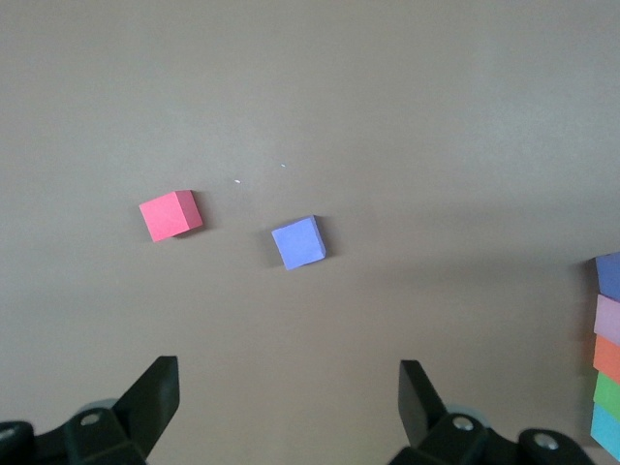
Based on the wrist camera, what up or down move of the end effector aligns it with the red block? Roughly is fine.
6 cm up

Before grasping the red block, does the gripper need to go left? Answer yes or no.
yes

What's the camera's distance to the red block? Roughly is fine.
55 cm

